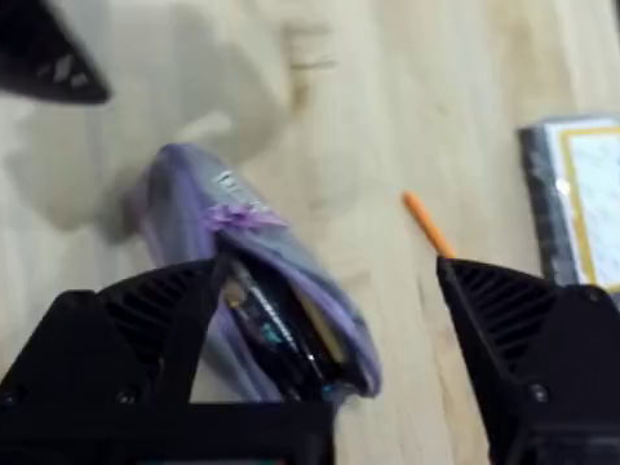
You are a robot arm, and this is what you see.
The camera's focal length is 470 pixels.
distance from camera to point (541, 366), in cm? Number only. 13.1
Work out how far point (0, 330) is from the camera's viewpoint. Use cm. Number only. 32.2
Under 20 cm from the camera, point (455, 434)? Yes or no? No
